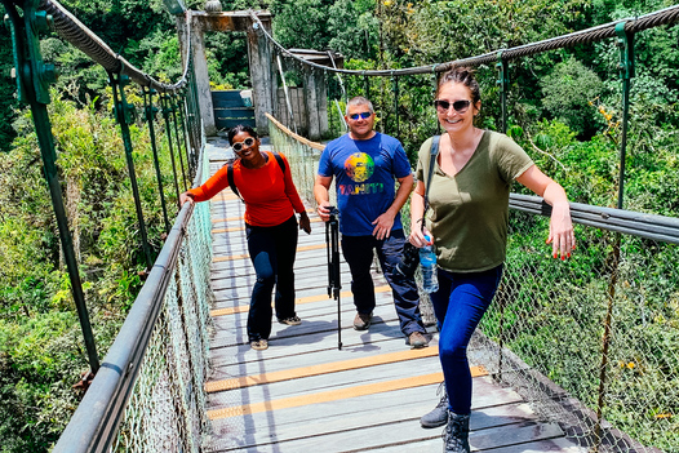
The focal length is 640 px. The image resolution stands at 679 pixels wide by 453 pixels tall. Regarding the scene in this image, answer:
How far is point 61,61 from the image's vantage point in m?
29.3

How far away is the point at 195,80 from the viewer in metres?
11.0

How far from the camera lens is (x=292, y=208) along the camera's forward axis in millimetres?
3340

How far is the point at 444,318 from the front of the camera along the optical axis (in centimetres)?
213

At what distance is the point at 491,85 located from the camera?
34.2 feet

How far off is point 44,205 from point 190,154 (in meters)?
9.53

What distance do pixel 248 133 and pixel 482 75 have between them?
8876mm

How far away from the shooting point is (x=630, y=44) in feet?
5.49

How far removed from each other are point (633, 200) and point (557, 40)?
7.89 meters

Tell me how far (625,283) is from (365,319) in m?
1.56

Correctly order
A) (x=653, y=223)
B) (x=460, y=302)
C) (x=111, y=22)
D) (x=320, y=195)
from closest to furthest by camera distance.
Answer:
(x=653, y=223) < (x=460, y=302) < (x=320, y=195) < (x=111, y=22)

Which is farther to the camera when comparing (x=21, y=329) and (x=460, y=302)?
(x=21, y=329)

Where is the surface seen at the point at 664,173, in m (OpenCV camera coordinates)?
(4.80, -0.79, 9.09)

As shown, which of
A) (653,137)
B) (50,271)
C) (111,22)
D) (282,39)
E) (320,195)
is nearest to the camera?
(320,195)

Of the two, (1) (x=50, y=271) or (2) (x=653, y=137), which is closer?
(2) (x=653, y=137)

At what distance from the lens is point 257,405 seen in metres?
2.59

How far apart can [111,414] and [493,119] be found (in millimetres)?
11192

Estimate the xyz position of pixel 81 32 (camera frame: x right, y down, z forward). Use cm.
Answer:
(-64, -48, 166)

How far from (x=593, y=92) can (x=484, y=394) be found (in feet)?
57.0

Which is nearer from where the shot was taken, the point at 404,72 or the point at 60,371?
the point at 404,72

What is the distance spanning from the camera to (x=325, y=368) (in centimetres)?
288

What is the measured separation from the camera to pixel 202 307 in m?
3.26

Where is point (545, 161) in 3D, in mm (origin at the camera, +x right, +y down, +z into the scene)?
(3775, -1183, 11435)
